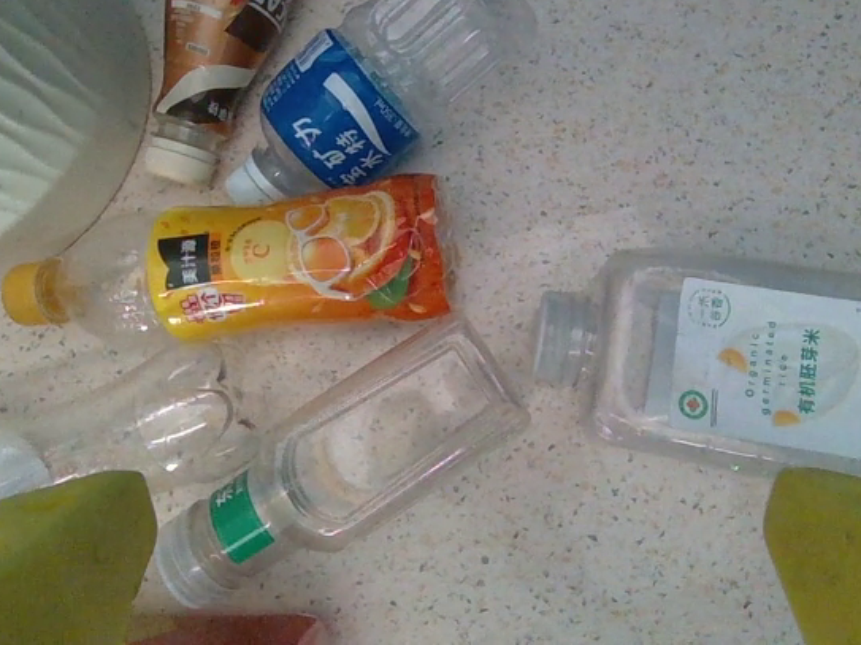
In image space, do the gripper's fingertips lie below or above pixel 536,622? above
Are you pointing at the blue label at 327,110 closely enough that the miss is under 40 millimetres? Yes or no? no
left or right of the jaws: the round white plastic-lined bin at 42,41 left
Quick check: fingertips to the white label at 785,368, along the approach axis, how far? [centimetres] around 13.0 centimetres
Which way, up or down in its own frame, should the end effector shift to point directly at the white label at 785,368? down
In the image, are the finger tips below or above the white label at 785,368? below
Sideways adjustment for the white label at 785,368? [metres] 0.129 metres right
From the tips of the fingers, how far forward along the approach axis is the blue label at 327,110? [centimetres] around 20.0 centimetres
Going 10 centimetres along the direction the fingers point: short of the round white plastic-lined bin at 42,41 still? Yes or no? yes
